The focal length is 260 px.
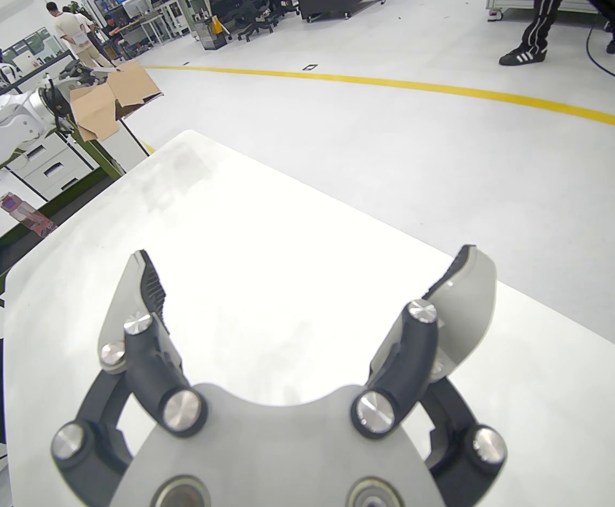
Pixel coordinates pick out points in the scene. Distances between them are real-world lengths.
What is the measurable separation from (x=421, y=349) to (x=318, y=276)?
25.7cm

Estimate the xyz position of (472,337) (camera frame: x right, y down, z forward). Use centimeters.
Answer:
(5.1, 2.6, 8.2)

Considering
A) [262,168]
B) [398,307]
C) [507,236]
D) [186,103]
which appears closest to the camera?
[398,307]

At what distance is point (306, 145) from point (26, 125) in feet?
4.365

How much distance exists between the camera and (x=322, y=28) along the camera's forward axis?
2.753 m

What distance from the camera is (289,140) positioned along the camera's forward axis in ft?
5.277

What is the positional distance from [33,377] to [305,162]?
137.9 cm

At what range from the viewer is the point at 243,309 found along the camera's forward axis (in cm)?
33.4

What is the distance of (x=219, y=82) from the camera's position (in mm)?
2481

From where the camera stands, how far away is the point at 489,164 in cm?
113.3

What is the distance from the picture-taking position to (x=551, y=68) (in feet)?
4.673

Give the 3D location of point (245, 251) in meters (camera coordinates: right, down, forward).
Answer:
(-0.096, -0.006, 0.384)

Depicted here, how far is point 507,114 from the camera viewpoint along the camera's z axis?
1.281 meters

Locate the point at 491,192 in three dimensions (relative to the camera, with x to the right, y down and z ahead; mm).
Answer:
(769, -256, 1051)

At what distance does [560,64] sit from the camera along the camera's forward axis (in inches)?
56.03

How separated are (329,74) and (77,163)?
6.393 ft

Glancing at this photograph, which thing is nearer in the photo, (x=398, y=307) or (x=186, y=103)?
(x=398, y=307)

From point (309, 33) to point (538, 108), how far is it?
2.701m

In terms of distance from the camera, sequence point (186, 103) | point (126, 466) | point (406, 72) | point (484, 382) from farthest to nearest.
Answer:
point (186, 103) > point (406, 72) > point (484, 382) > point (126, 466)

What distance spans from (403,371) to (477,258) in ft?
0.159

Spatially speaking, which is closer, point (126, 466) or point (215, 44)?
point (126, 466)

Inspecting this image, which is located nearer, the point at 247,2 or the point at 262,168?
the point at 262,168

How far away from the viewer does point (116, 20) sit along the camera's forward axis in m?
2.934
